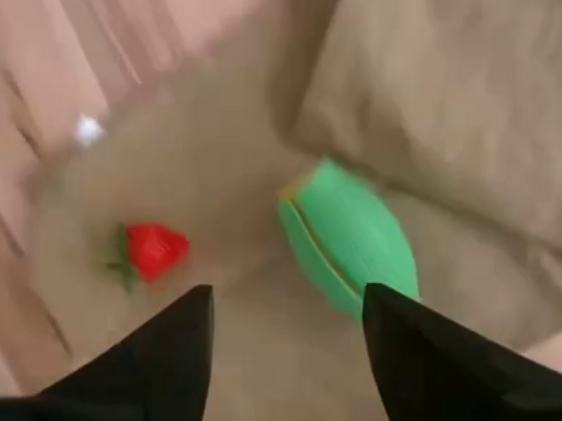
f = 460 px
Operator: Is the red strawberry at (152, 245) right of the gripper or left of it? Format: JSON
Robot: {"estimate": "left"}
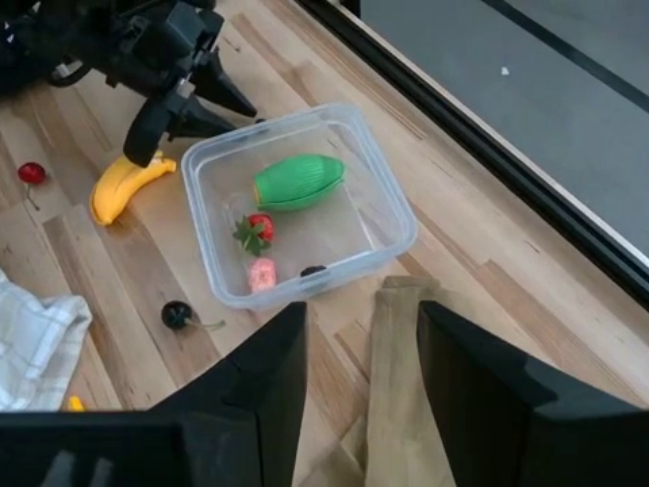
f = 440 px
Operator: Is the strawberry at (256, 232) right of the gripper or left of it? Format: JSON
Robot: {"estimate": "left"}
